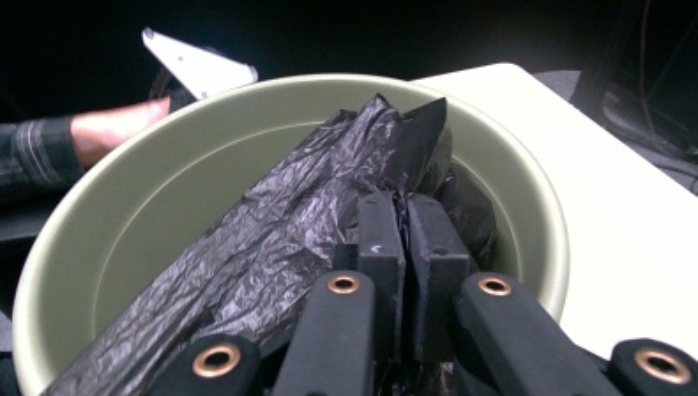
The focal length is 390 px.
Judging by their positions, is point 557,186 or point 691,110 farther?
point 691,110

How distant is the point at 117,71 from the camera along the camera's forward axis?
3.655 feet

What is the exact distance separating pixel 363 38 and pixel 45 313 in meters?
1.165

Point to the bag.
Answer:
[276, 239]

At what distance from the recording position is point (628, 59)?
1392 millimetres

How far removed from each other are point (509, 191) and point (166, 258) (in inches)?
7.57

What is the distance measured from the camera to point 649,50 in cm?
133.1

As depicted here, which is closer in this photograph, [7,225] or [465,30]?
[7,225]

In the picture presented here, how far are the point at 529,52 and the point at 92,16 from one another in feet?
4.488

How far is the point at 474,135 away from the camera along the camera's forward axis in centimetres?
20.4

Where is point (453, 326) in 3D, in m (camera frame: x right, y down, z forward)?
(0.020, 0.025, 0.073)

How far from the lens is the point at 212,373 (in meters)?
0.055

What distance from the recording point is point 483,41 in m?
1.275

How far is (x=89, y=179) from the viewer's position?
185 mm

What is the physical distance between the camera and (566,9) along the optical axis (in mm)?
1288

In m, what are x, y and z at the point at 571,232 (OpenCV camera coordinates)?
(0.228, 0.035, 0.385)

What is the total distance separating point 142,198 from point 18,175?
29.0 cm

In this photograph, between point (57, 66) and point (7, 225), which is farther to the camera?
point (57, 66)
